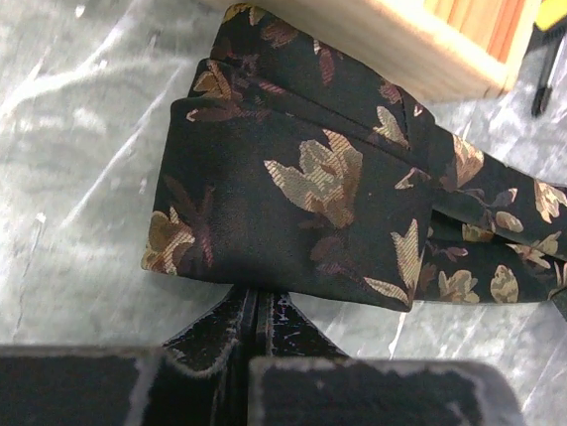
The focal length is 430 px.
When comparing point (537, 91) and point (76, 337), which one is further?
point (537, 91)

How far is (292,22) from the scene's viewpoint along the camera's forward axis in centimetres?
12.8

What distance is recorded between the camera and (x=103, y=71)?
0.398 feet

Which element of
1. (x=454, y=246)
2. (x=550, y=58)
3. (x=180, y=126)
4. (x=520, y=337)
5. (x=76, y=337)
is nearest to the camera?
(x=180, y=126)

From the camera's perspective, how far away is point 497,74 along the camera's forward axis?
0.125 meters

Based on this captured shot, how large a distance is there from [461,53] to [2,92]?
0.123 metres

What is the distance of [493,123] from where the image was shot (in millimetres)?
199

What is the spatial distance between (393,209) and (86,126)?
9.0 cm

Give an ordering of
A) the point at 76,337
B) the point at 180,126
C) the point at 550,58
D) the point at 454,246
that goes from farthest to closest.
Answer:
the point at 550,58 → the point at 454,246 → the point at 76,337 → the point at 180,126

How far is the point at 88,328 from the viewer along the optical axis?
0.129 meters

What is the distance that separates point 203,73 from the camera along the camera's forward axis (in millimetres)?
108

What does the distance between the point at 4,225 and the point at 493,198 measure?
0.182m

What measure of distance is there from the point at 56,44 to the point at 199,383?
110mm

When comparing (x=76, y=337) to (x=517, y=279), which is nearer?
(x=76, y=337)

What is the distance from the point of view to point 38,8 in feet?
0.368

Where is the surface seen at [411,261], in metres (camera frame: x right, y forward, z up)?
(0.037, 0.124, -0.014)

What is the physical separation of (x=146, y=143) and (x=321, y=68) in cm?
5.7

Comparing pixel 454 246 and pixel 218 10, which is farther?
pixel 454 246

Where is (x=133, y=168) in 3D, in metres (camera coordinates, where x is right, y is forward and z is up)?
(-0.045, 0.129, 0.013)

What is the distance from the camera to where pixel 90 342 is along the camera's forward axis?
13.0 cm

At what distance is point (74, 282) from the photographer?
125 mm

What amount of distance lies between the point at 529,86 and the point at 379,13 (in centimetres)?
13.9

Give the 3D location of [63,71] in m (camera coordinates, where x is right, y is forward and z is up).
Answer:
(-0.060, 0.117, 0.039)
